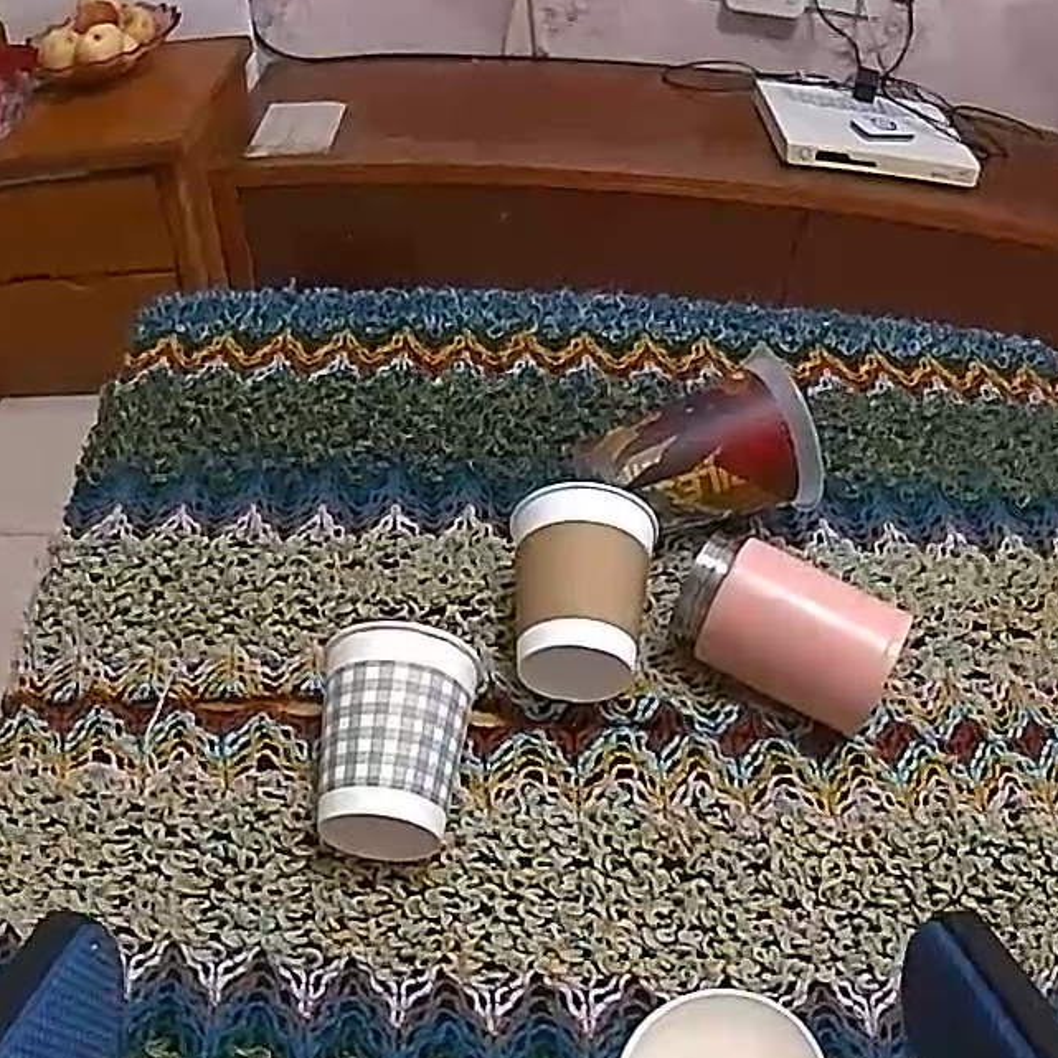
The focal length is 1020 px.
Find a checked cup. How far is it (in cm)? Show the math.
Location: (388, 740)
Edge pixels: (371, 860), (412, 623)
Span in the image = √((412 − 371)² + (860 − 623)²) = 241 px
Actual span ≈ 10.1 cm
Distance from the camera = focal length × actual span / span in the image = 1020 × 10.1 / 241 = 42.7 cm
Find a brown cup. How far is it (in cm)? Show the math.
Location: (578, 591)
Edge pixels: (584, 482), (584, 703)
Span in the image = 703 − 482 = 221 px
Actual span ≈ 10.1 cm
Distance from the camera = focal length × actual span / span in the image = 1020 × 10.1 / 221 = 46.6 cm
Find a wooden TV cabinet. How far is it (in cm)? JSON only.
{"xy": [665, 200], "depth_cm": 133.5}
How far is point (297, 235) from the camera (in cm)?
141.8
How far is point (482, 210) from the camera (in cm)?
137.1
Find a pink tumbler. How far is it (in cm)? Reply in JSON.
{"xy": [793, 629], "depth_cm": 44.2}
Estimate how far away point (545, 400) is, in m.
0.600
